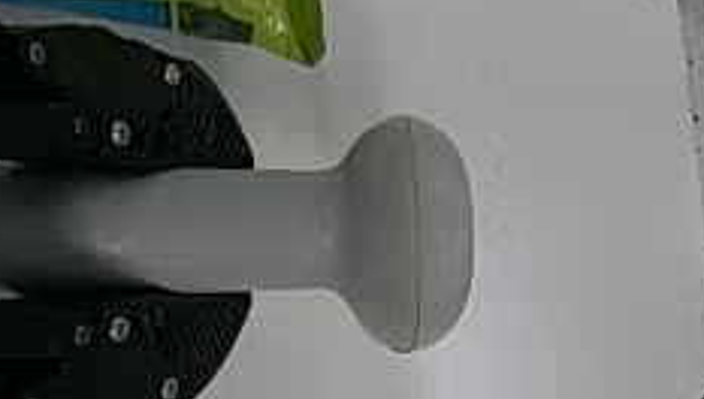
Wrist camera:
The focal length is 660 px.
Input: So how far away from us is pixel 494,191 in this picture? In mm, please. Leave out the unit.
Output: 382
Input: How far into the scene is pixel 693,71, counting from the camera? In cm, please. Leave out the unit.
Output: 176.8
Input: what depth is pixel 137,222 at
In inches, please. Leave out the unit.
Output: 7.6
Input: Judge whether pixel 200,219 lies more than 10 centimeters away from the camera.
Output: yes
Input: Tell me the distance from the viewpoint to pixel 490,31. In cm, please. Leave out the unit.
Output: 38.5
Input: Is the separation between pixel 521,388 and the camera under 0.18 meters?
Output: no
